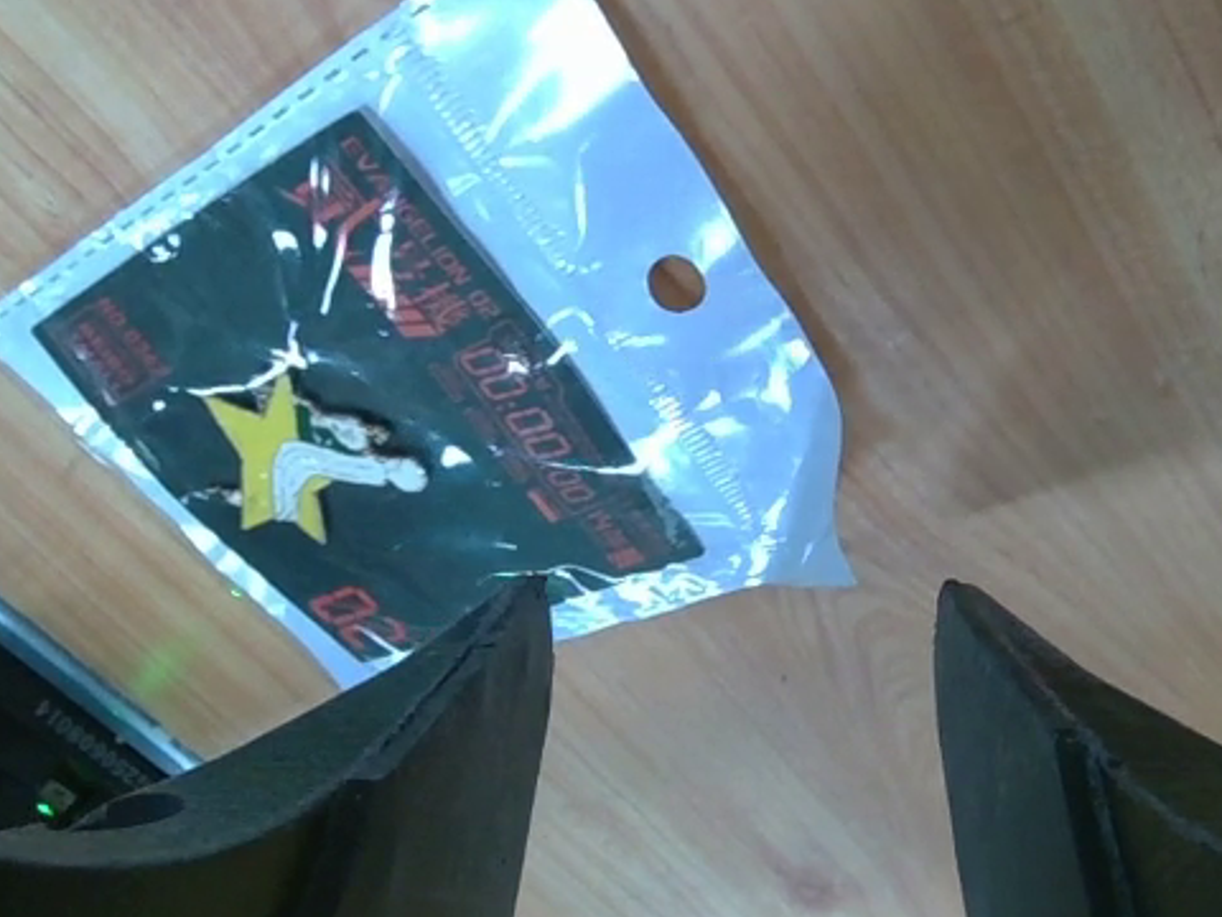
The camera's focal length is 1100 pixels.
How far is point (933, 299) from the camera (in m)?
0.141
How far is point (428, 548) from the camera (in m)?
0.183
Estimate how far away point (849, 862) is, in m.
0.223
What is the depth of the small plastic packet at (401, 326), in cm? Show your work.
Actual size ≈ 9.2 cm
Edges: (248, 120), (618, 619)
Apparent size = √((618 − 248)² + (619 − 120)²) = 621 px
Depth = focal length × actual size ÷ apparent size = 1100 × 9.2 ÷ 621 = 16.3 cm
